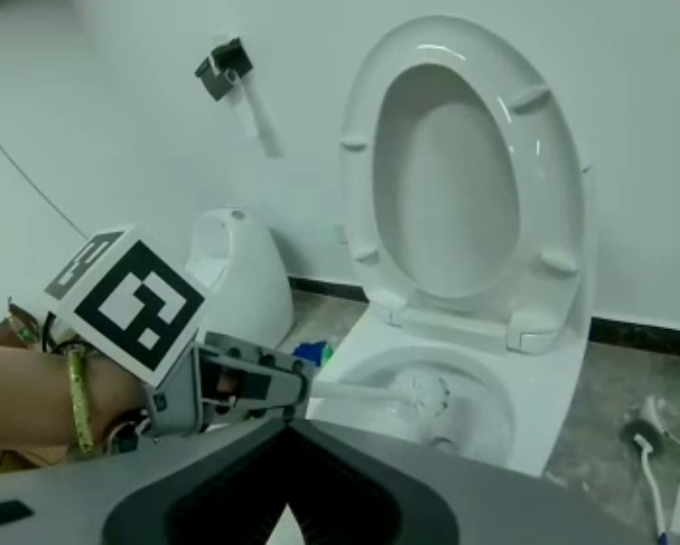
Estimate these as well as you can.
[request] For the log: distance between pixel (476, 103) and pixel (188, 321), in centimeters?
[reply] 41.1 cm
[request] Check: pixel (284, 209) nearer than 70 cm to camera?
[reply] nope
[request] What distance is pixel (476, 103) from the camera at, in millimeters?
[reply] 344 mm
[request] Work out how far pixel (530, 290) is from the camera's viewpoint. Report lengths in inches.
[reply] 14.3 in
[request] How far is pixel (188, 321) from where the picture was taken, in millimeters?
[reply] 144 mm
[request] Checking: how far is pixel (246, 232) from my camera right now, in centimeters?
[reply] 105.5 cm
